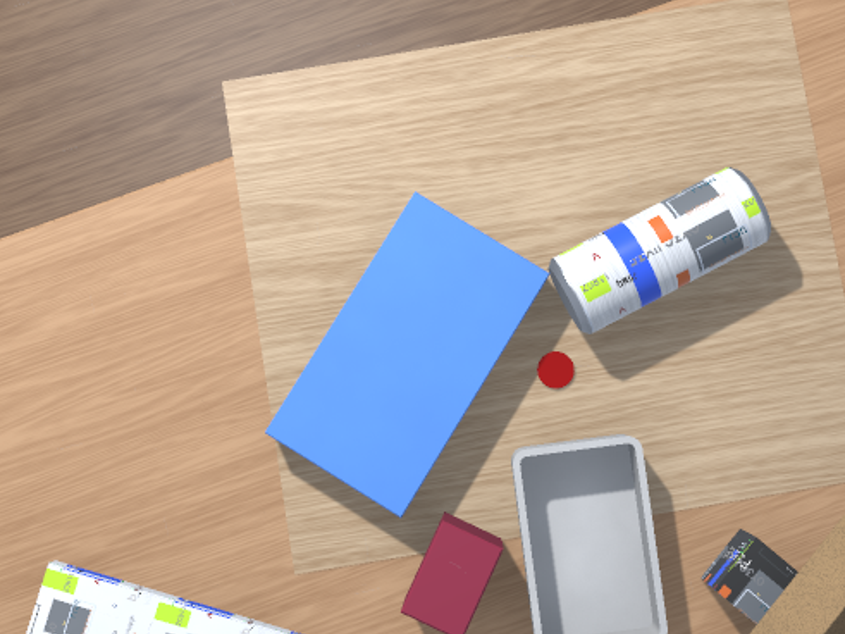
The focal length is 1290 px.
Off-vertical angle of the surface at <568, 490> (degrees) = 90
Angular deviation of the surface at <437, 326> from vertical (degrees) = 90
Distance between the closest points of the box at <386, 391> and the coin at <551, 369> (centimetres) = 2
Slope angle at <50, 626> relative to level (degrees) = 0
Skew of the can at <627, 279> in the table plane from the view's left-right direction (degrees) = 27
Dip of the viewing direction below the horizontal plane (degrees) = 86
